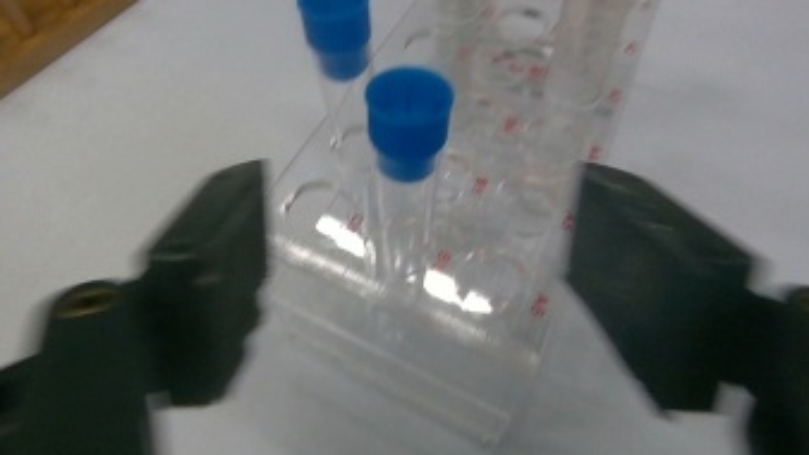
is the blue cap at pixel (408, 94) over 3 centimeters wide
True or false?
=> false
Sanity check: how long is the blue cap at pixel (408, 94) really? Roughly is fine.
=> 2 centimeters
